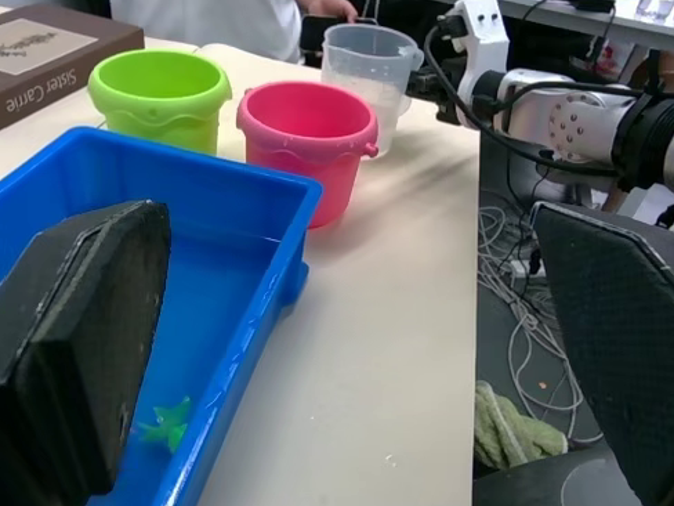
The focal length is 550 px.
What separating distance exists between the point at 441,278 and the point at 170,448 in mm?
235

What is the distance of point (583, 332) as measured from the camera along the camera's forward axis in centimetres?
8.5

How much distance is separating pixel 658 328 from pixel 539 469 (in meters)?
0.340

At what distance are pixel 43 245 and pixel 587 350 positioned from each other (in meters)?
0.079

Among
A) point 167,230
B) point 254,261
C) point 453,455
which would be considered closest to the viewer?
point 167,230

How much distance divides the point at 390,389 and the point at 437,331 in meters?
0.064

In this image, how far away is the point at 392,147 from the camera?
556 mm

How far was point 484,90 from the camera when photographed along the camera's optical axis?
504mm

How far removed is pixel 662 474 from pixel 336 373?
27.2 cm

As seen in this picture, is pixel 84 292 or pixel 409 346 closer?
pixel 84 292

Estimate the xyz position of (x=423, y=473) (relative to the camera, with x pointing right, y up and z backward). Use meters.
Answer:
(0.045, -0.117, -0.290)

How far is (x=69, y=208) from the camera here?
0.377 metres

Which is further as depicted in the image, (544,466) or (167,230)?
(544,466)

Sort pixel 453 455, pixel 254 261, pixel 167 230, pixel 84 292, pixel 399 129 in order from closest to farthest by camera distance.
1. pixel 84 292
2. pixel 167 230
3. pixel 453 455
4. pixel 254 261
5. pixel 399 129

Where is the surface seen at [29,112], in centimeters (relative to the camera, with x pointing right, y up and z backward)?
(-31.8, 14.5, -53.9)

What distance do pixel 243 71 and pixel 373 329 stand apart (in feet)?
1.390

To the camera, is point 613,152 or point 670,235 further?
point 613,152

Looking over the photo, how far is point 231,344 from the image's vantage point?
24.0 centimetres

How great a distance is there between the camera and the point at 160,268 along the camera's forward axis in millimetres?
92

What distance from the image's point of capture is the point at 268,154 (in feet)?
1.277

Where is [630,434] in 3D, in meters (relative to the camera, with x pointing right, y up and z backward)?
(0.039, -0.024, -0.074)

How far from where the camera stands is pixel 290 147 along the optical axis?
379 millimetres

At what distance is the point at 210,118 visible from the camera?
42.3 centimetres
